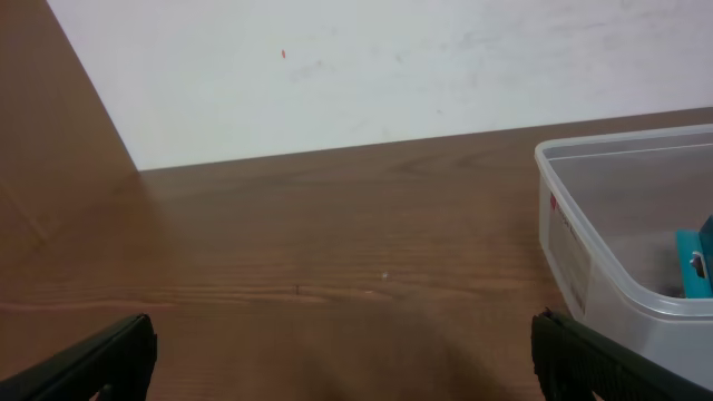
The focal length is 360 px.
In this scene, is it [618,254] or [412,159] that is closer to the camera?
[618,254]

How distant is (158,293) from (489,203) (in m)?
0.38

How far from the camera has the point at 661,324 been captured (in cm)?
16.9

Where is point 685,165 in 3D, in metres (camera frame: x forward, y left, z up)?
(0.308, -0.281, 0.031)

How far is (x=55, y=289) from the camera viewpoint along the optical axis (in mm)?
425

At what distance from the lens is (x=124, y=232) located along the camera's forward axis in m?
0.51

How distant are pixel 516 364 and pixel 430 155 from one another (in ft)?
1.16

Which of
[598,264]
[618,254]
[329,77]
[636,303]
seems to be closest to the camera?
[636,303]

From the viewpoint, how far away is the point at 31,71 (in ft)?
1.72

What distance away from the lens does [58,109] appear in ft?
1.84

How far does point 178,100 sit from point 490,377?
622mm

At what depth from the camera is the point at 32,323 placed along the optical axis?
1.241 ft

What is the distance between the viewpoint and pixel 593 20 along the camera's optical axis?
489 mm

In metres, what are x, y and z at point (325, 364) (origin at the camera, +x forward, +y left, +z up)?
(0.279, 0.025, -0.126)

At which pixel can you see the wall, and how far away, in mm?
[389,67], 546 mm

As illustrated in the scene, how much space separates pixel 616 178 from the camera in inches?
12.55

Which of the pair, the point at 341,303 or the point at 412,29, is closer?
the point at 341,303

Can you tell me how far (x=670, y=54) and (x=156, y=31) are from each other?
2.497 ft
